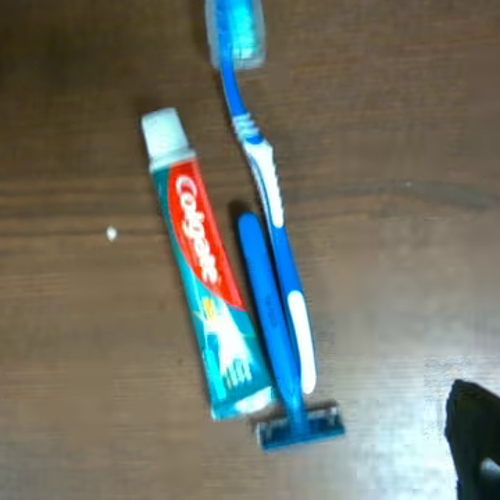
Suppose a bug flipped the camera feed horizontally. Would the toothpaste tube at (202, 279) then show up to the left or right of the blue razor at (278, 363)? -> right
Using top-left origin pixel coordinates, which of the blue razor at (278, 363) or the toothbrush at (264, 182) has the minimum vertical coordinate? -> the toothbrush
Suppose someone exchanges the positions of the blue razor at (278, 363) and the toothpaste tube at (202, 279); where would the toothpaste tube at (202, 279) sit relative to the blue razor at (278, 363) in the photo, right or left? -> right
